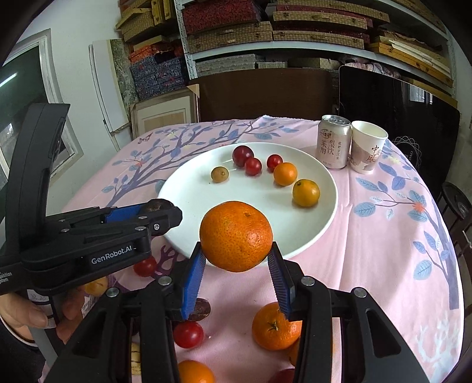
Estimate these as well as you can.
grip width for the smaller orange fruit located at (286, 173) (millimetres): 36
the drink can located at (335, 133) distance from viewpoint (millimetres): 257
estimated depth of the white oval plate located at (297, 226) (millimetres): 216
